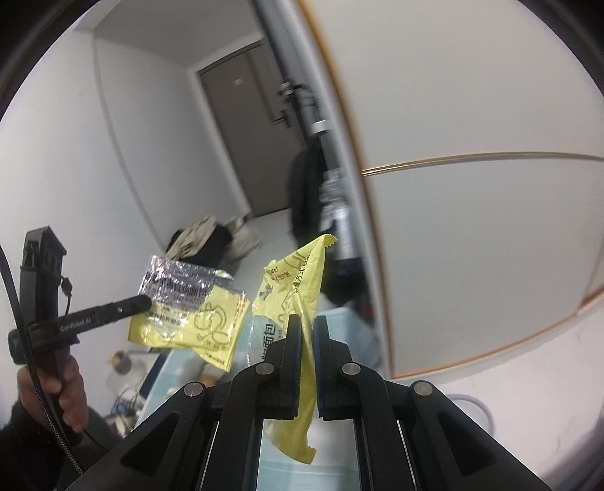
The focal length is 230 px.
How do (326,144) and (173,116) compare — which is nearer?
(326,144)

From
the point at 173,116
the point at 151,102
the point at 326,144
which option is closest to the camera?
the point at 326,144

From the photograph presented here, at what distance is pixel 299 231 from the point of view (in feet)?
1.729

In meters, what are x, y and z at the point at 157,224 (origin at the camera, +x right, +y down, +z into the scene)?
(-0.966, -0.235, 1.268)

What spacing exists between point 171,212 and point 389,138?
157.8cm

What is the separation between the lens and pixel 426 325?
44.7 cm

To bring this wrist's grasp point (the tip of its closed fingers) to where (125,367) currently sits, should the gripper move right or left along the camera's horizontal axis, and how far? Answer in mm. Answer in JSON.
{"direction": "left", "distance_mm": 792}

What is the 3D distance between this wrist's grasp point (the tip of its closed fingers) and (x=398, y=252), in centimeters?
25.5

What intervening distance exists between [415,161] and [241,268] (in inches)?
60.23

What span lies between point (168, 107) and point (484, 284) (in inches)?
88.18

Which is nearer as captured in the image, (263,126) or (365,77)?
(365,77)

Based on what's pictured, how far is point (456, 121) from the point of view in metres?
0.222

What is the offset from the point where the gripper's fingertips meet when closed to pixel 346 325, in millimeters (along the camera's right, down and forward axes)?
(70, 80, 269)

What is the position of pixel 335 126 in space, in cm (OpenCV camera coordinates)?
(3.7, -16.9, 25.7)

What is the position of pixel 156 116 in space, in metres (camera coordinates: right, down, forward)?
(-1.145, -1.099, 1.238)

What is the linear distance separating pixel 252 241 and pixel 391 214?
1.552 metres

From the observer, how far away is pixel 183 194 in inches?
61.45

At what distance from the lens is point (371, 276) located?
37.7 centimetres

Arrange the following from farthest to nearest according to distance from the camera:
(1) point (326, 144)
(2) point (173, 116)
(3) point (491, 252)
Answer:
(2) point (173, 116), (1) point (326, 144), (3) point (491, 252)

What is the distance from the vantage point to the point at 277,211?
2.490 m

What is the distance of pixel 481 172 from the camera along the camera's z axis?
241 millimetres

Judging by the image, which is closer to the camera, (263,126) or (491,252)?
(491,252)

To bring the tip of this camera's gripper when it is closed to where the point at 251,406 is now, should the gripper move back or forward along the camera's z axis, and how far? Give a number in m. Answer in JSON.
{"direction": "back", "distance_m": 0.071}

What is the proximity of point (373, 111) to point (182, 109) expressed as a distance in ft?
6.990

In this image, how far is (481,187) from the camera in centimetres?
25.1

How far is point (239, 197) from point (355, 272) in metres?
2.133

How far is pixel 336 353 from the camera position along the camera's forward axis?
0.293ft
